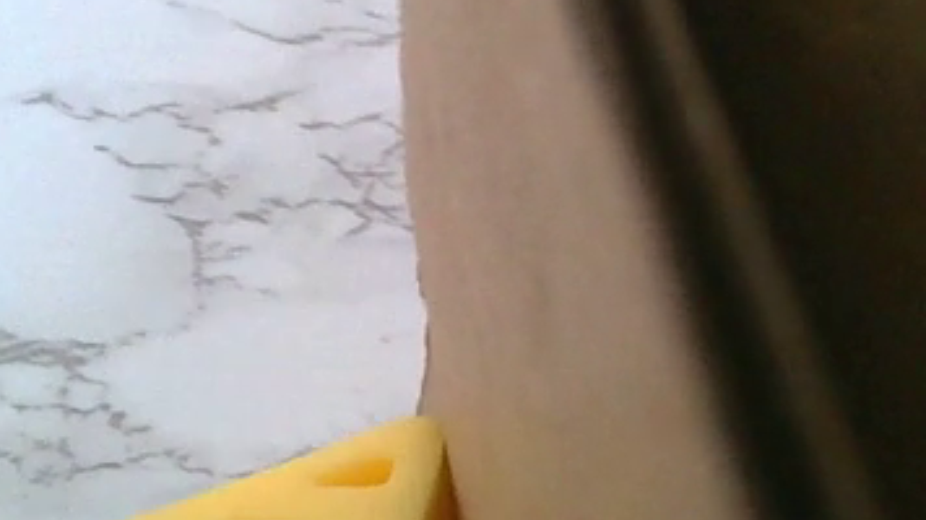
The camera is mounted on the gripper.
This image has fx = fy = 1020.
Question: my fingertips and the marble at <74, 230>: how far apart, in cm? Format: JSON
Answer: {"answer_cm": 12.4}

